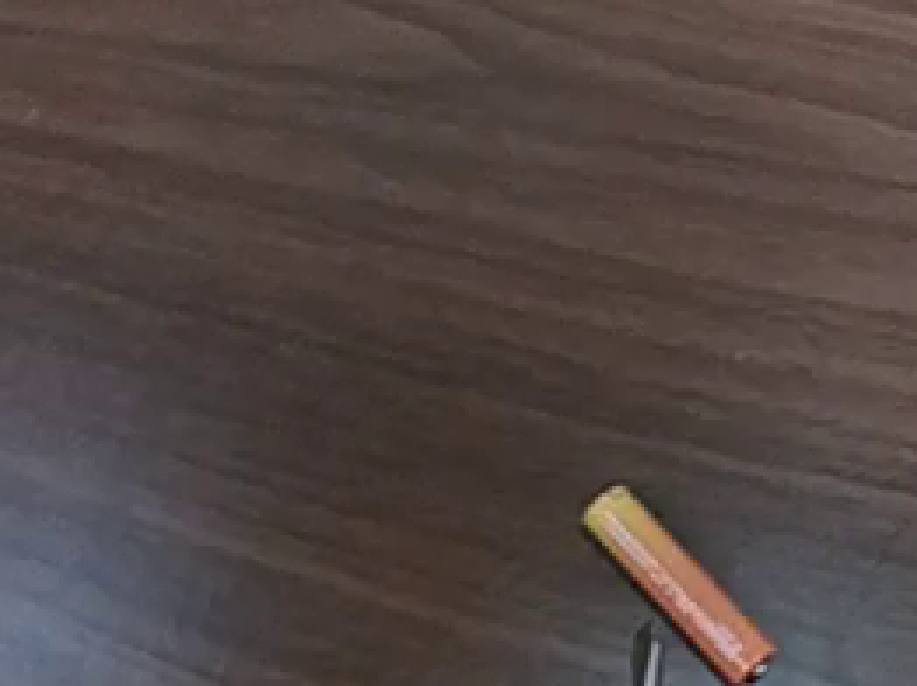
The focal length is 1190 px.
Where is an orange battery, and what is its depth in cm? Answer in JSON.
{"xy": [628, 530], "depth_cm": 21.7}
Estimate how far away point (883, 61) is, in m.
0.286
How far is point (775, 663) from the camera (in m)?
0.213
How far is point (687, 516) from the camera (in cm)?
22.7
